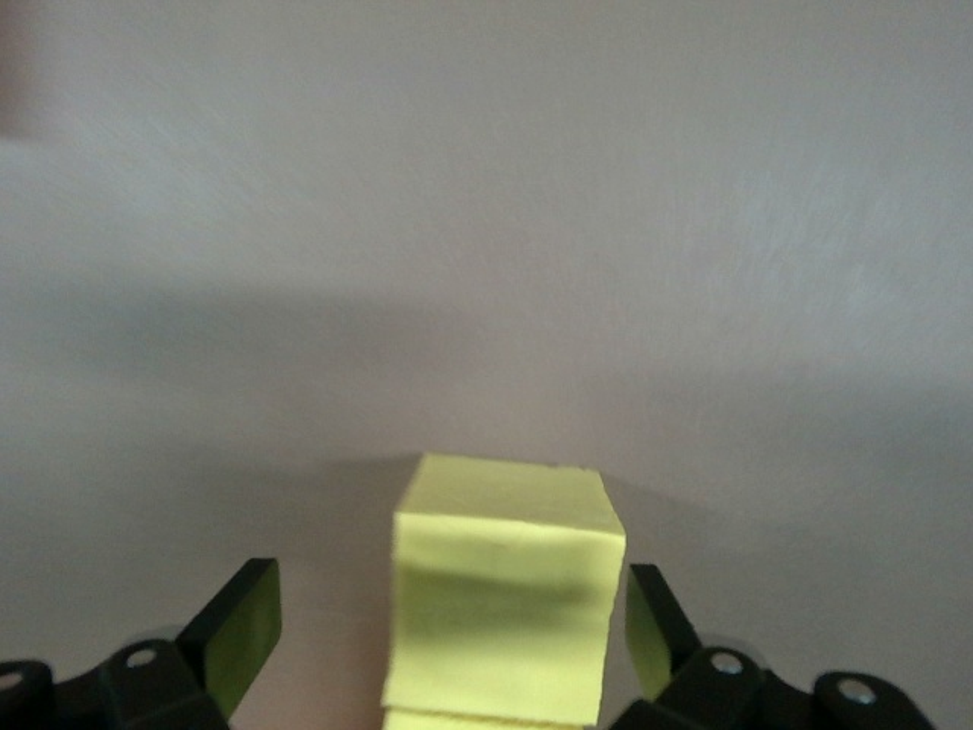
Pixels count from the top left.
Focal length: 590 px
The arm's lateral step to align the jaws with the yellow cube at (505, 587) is 0.014 meters to the right.
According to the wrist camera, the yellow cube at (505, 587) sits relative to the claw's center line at 0.004 meters up.
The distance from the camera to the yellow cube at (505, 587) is 0.160 meters.
